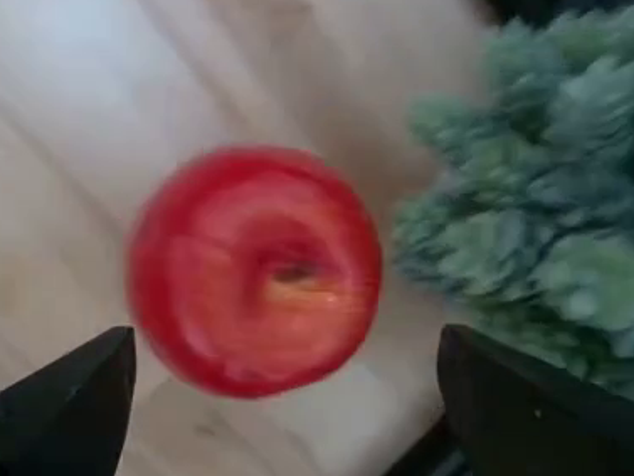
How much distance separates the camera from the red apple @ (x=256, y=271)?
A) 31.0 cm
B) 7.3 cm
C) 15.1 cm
C) 15.1 cm
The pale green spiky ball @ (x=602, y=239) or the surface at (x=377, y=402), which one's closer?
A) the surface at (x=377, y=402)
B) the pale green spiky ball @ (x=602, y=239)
B) the pale green spiky ball @ (x=602, y=239)
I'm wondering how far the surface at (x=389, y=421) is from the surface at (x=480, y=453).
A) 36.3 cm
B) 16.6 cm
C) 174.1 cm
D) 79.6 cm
B) 16.6 cm
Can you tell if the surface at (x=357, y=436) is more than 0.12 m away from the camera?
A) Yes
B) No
A) Yes
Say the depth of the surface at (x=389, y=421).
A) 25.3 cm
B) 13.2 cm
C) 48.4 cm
A) 25.3 cm
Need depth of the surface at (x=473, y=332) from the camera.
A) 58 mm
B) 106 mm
B) 106 mm
